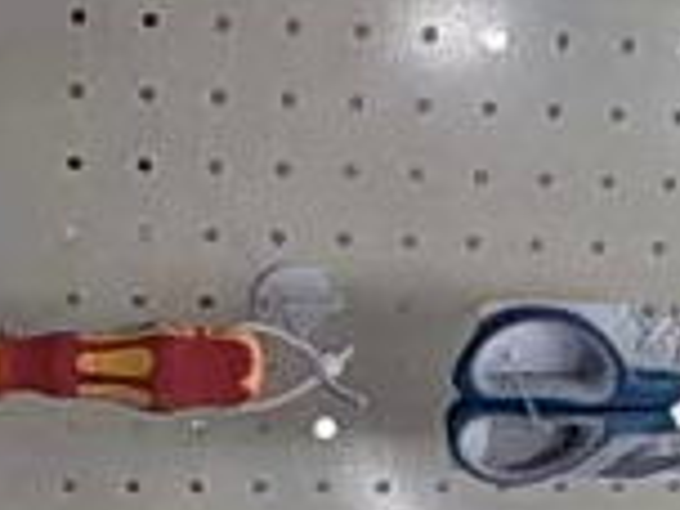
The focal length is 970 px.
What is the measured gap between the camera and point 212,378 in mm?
334

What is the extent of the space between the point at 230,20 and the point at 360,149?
0.077 m

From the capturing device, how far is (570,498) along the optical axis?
48.3 cm

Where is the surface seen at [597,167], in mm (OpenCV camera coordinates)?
(108, -37, 449)

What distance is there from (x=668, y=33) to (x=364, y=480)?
0.770ft

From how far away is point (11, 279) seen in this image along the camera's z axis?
1.291 ft

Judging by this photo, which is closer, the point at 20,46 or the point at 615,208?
the point at 20,46

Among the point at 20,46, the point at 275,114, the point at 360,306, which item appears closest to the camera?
the point at 20,46

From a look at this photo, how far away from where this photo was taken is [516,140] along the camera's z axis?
437 mm

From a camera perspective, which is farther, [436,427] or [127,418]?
[436,427]

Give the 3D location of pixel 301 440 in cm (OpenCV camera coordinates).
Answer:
(-1.9, 8.4, 44.2)

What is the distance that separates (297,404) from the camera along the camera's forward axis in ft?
1.435

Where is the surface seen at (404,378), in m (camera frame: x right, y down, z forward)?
(0.027, 0.056, 0.448)

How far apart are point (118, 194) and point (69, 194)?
0.020m

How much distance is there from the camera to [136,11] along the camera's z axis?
38.5 cm

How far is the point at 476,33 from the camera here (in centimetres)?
42.2

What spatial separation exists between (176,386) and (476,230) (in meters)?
0.168

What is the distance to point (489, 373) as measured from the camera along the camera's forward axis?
14.49 inches

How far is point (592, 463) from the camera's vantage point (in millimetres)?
395

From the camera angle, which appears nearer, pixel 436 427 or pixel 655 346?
pixel 655 346

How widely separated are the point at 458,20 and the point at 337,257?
11.0 cm

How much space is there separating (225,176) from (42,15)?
99 millimetres

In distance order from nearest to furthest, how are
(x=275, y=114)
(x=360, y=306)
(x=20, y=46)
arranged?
1. (x=20, y=46)
2. (x=275, y=114)
3. (x=360, y=306)
